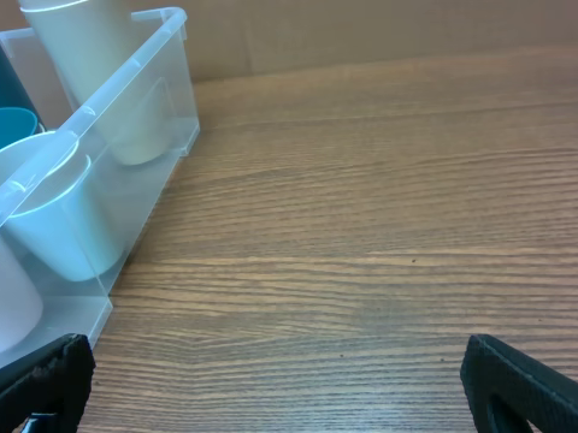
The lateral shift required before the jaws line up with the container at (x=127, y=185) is 12cm left.
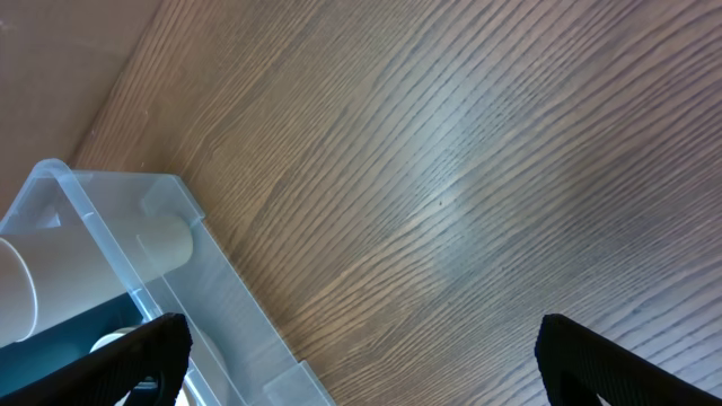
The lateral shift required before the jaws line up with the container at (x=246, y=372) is 14cm left.
